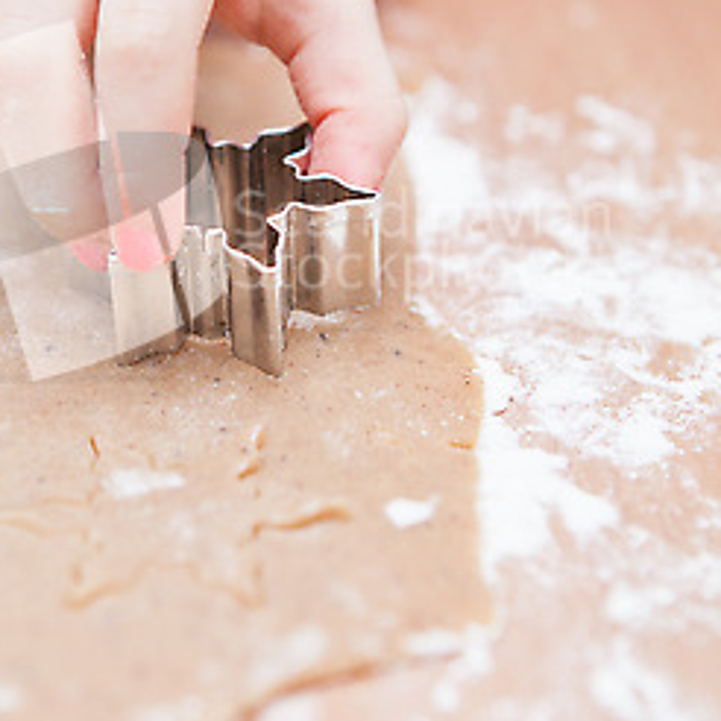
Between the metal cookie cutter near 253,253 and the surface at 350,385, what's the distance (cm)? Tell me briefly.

4.0 centimetres or so.

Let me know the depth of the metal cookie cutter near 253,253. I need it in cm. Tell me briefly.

Around 37.3 centimetres.

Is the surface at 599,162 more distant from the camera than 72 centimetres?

no

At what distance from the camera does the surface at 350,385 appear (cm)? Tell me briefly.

Estimated at 34.4 centimetres.

